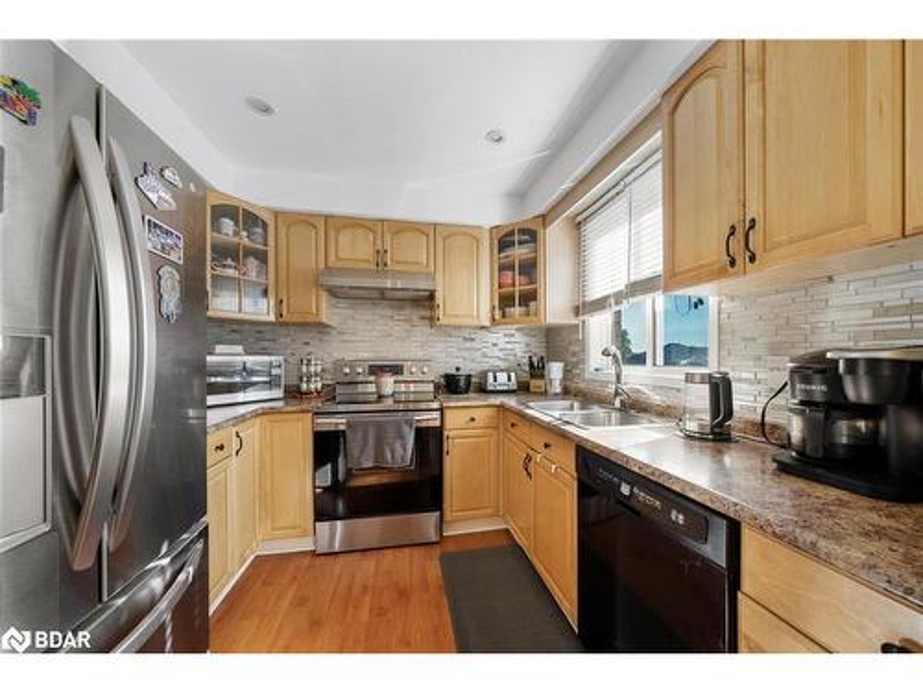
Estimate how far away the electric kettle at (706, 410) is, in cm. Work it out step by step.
Endpoints: (706, 371), (706, 440)
Actual size ≈ 23.4 cm
Apparent size = 440 − 371 = 69 px
Focal length ≈ 330 px
Depth = focal length × actual size ÷ apparent size = 330 × 23.4 ÷ 69 = 111.9 cm
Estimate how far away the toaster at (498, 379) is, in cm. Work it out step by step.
Endpoints: (483, 381), (517, 381)
Actual size ≈ 26.9 cm
Apparent size = 517 − 483 = 34 px
Depth = focal length × actual size ÷ apparent size = 330 × 26.9 ÷ 34 = 261.1 cm
